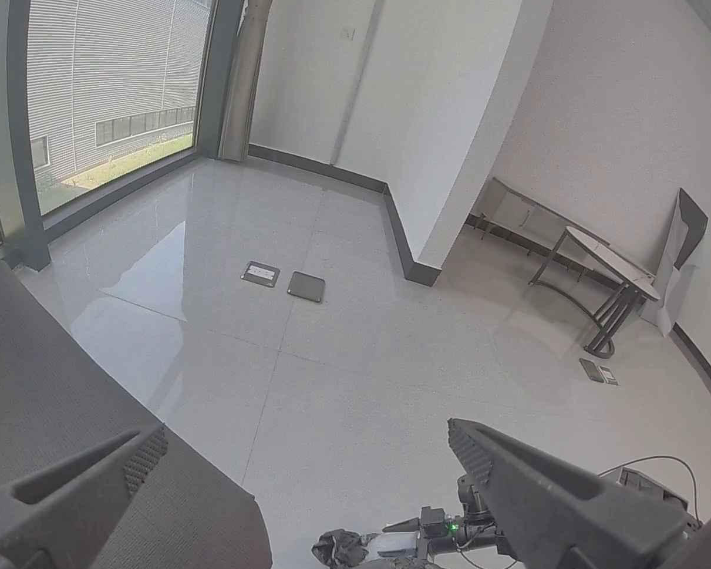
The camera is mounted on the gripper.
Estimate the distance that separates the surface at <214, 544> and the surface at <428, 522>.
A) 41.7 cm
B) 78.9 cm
A) 41.7 cm
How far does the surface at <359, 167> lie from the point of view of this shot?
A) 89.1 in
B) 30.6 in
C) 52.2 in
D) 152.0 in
A) 89.1 in
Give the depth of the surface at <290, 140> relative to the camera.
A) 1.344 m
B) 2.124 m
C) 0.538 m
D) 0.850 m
B) 2.124 m
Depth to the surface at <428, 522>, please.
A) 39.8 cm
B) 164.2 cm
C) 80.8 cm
A) 39.8 cm
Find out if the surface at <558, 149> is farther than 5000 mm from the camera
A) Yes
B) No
B) No
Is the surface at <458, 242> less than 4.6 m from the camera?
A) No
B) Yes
B) Yes
